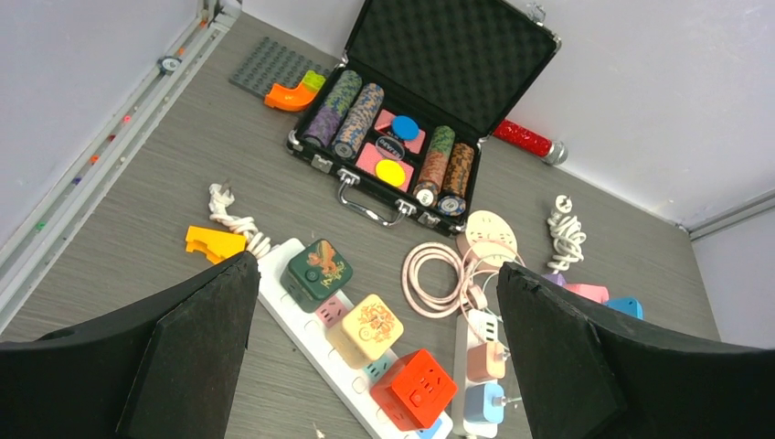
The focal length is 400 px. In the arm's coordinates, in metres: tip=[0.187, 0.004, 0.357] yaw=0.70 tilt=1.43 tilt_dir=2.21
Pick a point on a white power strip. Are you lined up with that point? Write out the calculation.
White power strip: pixel (305, 324)
Where the gripper would land if it went straight down: (256, 392)
Offset right in the image ≈ 0.039 m
Offset up in the image ≈ 0.071 m
Image right, in the arm's axes = (cos(yaw), sin(yaw)) = (cos(0.70), sin(0.70)) = (0.765, 0.644)
Image up, in the arm's axes = (-sin(yaw), cos(yaw)) = (-0.644, 0.765)
Move = offset right · image right + offset up · image up = 0.039 · (0.765, 0.644) + 0.071 · (-0.644, 0.765) = (-0.016, 0.079) m
New position = tip + move = (0.187, 0.004) + (-0.016, 0.079) = (0.171, 0.083) m
Distance to move = √((-0.016)² + 0.079²) = 0.081 m
Lined up (within 0.02 m)? 0.081 ≥ 0.02, so no
